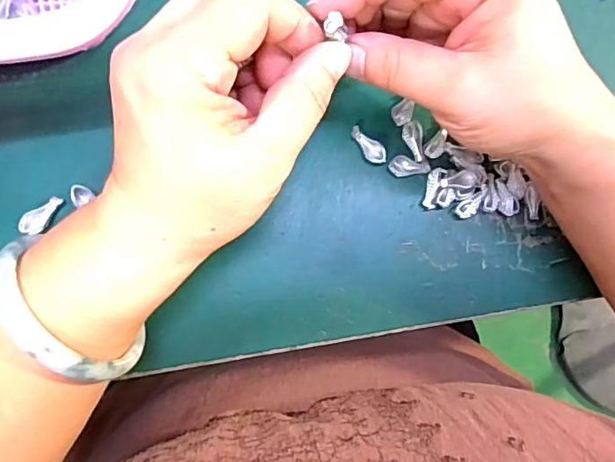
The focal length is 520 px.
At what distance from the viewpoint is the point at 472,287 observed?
27.6cm

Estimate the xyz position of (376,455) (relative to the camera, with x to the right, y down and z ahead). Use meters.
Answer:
(0.026, 0.085, 0.195)

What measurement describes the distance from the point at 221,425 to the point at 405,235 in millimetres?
130

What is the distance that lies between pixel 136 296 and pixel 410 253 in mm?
140

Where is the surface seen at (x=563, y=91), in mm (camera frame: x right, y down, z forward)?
(97, -52, 194)

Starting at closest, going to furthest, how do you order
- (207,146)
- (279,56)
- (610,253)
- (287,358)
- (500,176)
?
(207,146)
(279,56)
(610,253)
(500,176)
(287,358)

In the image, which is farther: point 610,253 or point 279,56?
point 610,253

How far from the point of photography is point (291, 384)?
290 millimetres

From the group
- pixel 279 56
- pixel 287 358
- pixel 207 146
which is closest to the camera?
pixel 207 146

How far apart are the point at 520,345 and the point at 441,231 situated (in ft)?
2.88

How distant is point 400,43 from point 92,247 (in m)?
0.14

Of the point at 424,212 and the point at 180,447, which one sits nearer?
the point at 180,447

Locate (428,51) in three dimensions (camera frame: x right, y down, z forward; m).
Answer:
(0.046, -0.069, 0.201)

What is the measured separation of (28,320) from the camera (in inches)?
7.69

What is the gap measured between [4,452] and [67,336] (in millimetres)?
50

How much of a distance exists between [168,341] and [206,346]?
0.02 metres

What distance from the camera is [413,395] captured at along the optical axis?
0.23 metres

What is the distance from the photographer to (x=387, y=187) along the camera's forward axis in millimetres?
275

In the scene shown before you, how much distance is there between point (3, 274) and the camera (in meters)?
0.20

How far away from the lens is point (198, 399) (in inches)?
11.60

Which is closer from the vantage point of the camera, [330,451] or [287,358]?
[330,451]

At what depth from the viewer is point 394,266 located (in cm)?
27.3

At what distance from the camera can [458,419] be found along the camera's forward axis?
208mm
